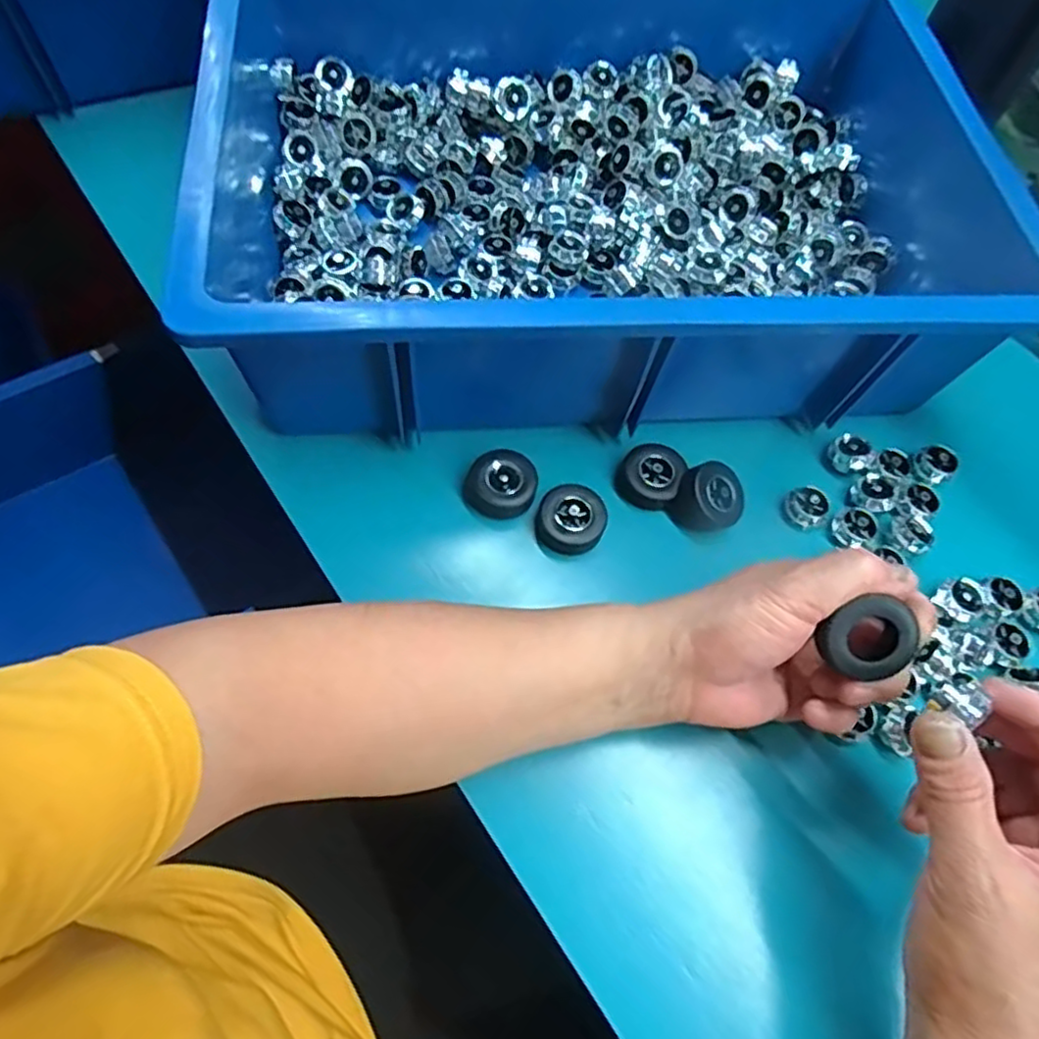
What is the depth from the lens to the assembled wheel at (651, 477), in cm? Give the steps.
Edge pixels: (663, 445), (637, 507)
Real span across the view: about 3.9 cm
Span in pixels = sqrt((663 - 637)^2 + (507 - 445)^2) = 67 px
Focal length: about 670 px
Depth = focal length * real span / span in pixels = 670 * 3.9 / 67 = 39.0 cm
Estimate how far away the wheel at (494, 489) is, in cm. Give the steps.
Edge pixels: (462, 484), (538, 484)
Real span across the view: about 4.2 cm
Span in pixels = 538 - 462 = 76 px
Depth = focal length * real span / span in pixels = 670 * 4.2 / 76 = 37.0 cm
